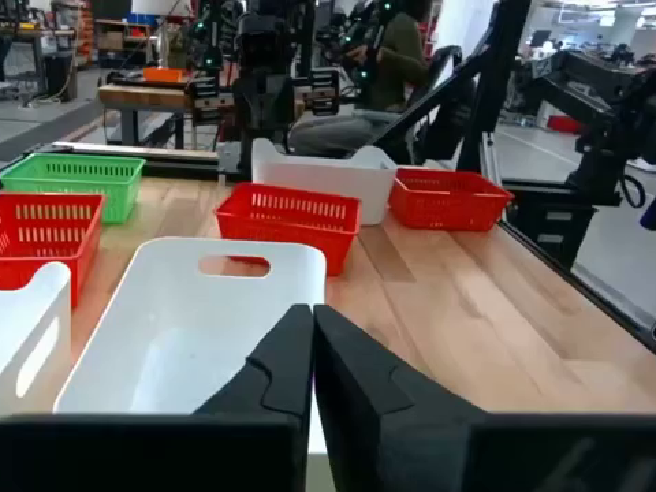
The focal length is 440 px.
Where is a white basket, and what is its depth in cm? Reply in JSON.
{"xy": [358, 176], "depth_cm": 56.5}
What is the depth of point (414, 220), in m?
0.607
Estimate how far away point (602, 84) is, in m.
0.739
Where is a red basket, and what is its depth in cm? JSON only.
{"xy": [272, 224], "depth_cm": 46.5}
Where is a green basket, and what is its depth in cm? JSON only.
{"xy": [38, 168], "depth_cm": 58.4}
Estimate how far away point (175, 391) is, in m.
0.314
